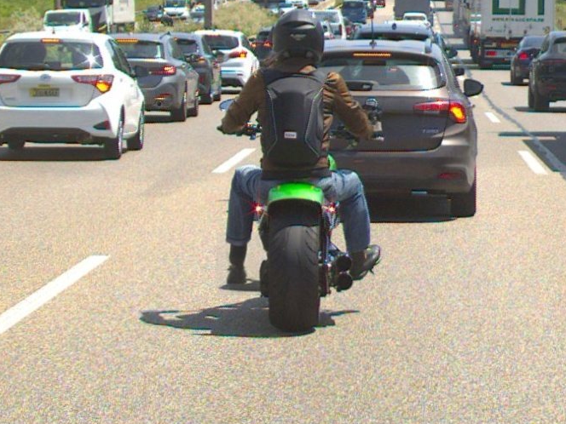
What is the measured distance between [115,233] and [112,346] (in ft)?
25.9

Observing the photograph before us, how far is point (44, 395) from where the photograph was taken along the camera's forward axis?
12506 mm

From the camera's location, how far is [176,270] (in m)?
18.8

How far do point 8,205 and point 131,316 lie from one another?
9.47m

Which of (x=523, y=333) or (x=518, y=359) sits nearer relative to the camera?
(x=518, y=359)

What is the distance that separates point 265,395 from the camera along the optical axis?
12410 mm

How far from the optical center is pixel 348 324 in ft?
50.7

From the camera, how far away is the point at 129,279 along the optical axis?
59.5 ft

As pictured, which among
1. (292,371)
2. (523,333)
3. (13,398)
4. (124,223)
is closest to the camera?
(13,398)

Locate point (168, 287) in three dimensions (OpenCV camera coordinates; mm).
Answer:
(-681, 446, 17545)

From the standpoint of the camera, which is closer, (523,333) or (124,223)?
(523,333)

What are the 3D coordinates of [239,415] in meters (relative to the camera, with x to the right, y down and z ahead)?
(-0.17, 0.81, 11.72)

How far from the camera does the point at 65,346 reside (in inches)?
569

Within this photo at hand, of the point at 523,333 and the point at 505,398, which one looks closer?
the point at 505,398

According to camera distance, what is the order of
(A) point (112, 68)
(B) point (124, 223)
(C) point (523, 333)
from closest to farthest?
(C) point (523, 333)
(B) point (124, 223)
(A) point (112, 68)

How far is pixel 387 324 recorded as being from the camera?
15.4 meters

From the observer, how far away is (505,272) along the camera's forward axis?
18849mm

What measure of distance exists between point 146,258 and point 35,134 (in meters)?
14.8

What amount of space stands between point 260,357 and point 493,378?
1.39 meters

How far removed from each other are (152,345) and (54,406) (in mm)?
2404

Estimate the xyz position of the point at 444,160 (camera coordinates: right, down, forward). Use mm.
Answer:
(1302, -411, 23520)

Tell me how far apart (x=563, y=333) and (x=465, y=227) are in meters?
8.20

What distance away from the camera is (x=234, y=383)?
12.9 m
